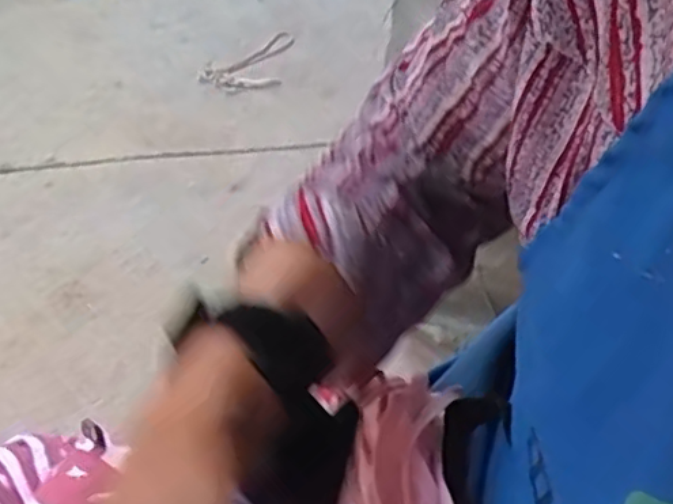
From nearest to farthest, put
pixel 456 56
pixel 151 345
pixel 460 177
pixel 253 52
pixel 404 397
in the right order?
pixel 456 56 < pixel 460 177 < pixel 404 397 < pixel 151 345 < pixel 253 52

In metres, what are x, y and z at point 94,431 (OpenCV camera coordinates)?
(-0.201, 0.150, 0.650)

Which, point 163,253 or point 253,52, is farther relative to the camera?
point 253,52

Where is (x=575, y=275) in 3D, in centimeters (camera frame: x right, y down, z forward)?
(8.1, 0.8, 25.2)

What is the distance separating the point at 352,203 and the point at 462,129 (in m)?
0.056

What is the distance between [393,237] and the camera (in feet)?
1.080

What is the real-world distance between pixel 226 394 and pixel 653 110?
0.509 ft

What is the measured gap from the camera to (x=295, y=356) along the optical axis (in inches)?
11.55

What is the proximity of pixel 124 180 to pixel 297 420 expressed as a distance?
3.686 feet

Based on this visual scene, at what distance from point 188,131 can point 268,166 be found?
0.183 meters

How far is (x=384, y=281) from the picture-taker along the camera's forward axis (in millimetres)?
325

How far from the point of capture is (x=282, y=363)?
291 mm

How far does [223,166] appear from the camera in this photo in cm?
136.7

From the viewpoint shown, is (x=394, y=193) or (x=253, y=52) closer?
(x=394, y=193)

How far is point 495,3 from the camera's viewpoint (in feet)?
0.939

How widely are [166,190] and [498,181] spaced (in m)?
1.044

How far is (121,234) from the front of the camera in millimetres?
1245

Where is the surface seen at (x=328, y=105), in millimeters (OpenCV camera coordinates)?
(-15, -286, 1487)

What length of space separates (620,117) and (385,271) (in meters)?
0.122

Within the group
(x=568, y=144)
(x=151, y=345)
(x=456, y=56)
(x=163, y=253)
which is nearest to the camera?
(x=568, y=144)

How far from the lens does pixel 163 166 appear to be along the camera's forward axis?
1.373 m

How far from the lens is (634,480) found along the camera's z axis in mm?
234
